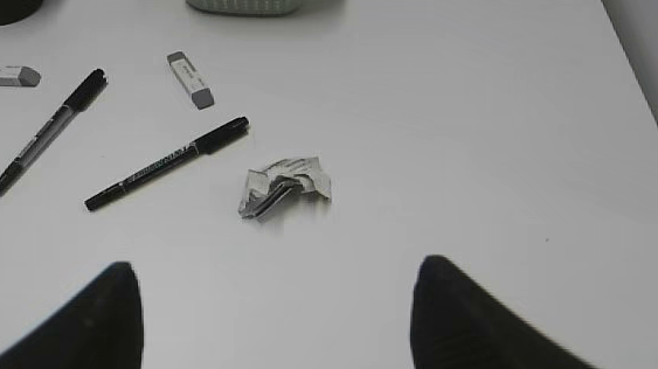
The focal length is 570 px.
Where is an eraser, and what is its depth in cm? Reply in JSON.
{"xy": [186, 74], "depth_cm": 48.7}
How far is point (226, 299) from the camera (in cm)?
37.0
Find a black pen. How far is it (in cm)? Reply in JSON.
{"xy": [215, 140], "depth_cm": 44.5}
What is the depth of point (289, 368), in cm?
34.3
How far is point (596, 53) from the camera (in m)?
0.528
